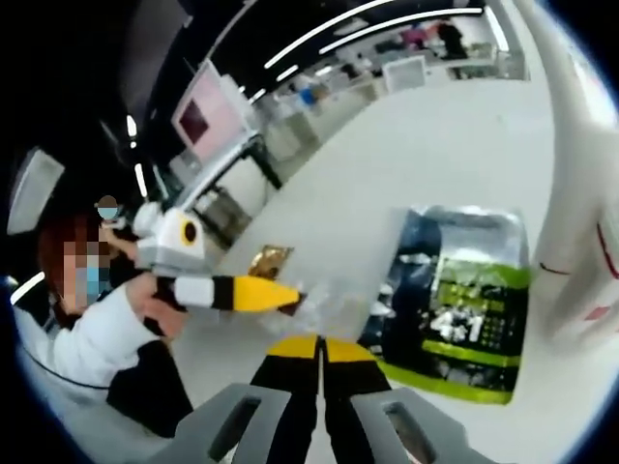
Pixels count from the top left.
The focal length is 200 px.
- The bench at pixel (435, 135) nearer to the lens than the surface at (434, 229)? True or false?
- False
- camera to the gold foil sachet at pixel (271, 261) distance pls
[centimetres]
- Approximately 26.1 centimetres
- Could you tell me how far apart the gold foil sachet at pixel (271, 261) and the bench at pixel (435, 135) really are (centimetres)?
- Approximately 33.3 centimetres
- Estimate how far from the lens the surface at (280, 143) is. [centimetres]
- Approximately 312.2 centimetres
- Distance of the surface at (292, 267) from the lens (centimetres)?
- Approximately 23.2 centimetres
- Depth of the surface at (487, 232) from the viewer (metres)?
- Approximately 0.128 metres
